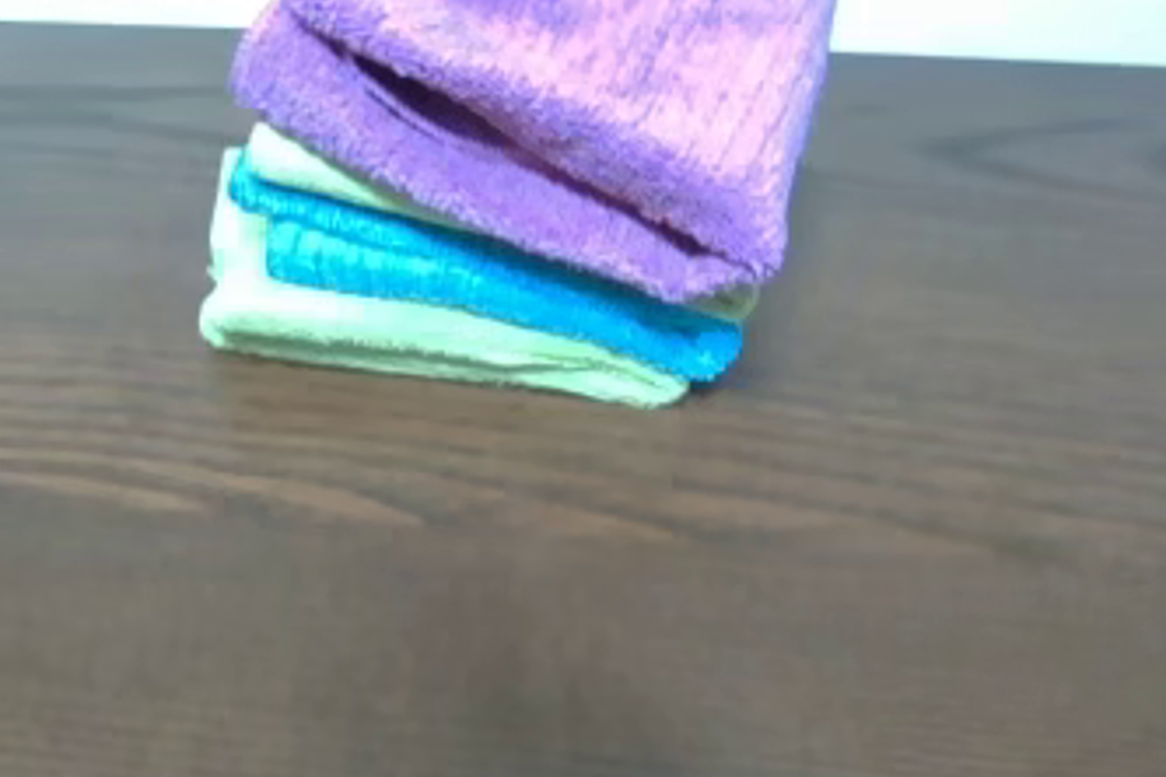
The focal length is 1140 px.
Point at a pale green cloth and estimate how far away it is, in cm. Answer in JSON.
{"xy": [264, 316], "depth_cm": 34.8}
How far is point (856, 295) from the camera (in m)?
0.405
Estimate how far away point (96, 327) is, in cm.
38.9
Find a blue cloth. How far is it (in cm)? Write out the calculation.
Location: (358, 250)
Endpoints: (272, 223), (721, 370)
Span in pixels = sqrt((721 - 272)^2 + (370 - 223)^2) = 472 px
Real span ≈ 14.2 cm
Depth = focal length * real span / span in pixels = 1140 * 14.2 / 472 = 34.3 cm
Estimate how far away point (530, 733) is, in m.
0.272
